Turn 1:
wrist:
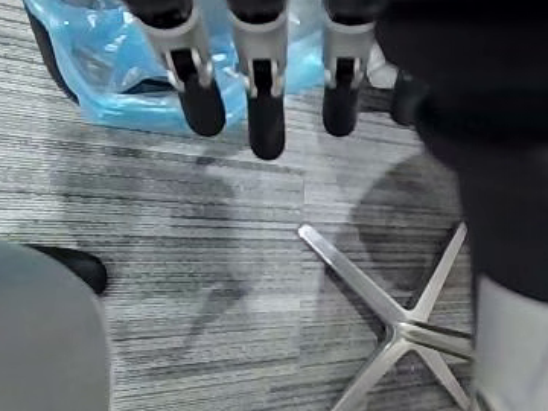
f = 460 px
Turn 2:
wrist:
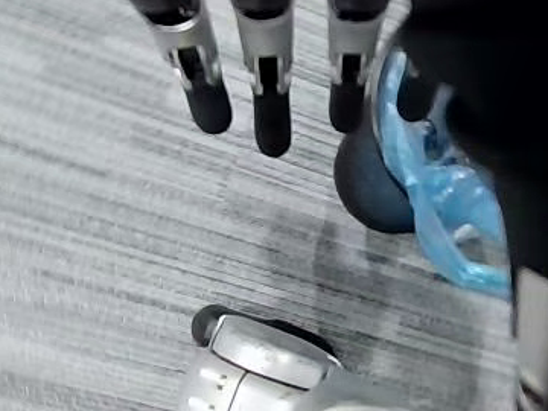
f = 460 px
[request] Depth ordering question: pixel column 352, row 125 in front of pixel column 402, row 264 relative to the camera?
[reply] yep
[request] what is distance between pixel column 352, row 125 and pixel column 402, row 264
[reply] 45.8 cm
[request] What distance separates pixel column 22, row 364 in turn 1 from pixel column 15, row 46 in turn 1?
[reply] 53.2 cm
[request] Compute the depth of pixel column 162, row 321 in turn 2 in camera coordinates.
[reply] 56.2 cm
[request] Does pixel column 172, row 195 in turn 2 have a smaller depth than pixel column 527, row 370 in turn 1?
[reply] nope
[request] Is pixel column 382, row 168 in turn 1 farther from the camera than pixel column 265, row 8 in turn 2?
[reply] yep
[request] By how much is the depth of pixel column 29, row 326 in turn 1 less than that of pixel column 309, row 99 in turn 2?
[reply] 49.0 cm
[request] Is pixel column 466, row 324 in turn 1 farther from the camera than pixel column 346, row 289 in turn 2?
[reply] yep
